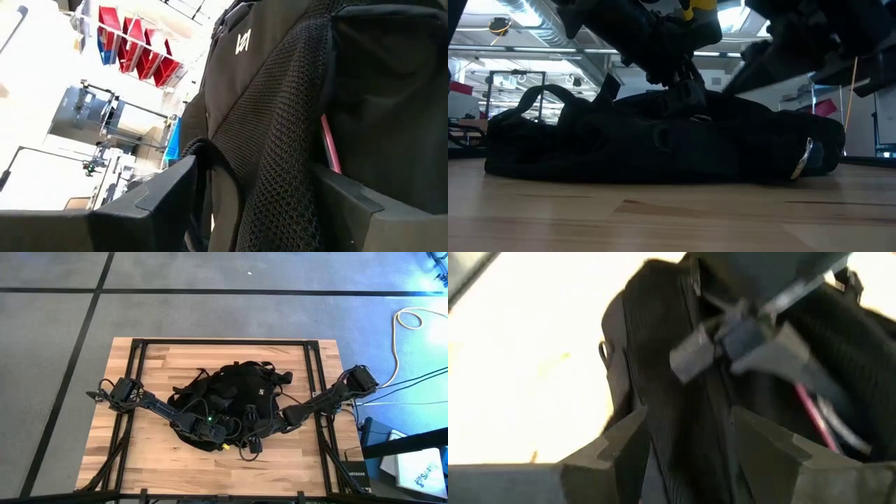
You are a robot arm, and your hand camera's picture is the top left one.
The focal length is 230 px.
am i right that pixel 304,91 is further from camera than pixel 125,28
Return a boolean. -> false
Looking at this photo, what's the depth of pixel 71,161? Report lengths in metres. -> About 3.03 meters from the camera.
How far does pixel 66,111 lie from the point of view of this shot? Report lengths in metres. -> Depth: 2.55 meters.
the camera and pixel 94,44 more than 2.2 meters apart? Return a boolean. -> true
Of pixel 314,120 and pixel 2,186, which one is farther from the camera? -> Pixel 2,186.
